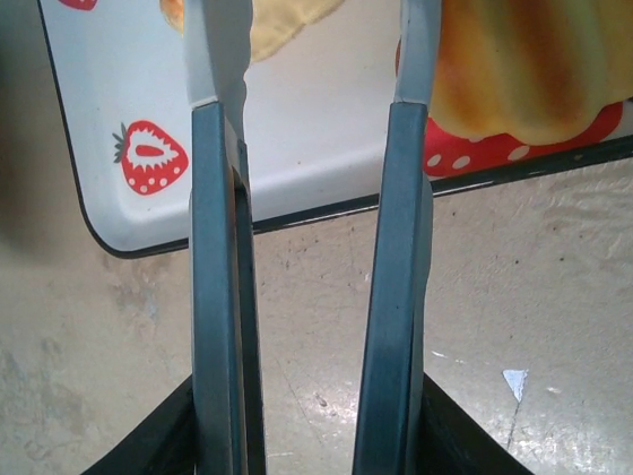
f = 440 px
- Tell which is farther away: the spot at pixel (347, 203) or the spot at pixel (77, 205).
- The spot at pixel (77, 205)
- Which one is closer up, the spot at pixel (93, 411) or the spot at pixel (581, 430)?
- The spot at pixel (581, 430)
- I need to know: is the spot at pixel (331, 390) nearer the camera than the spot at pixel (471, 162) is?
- No
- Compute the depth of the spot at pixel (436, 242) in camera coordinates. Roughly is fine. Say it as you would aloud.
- Nineteen centimetres
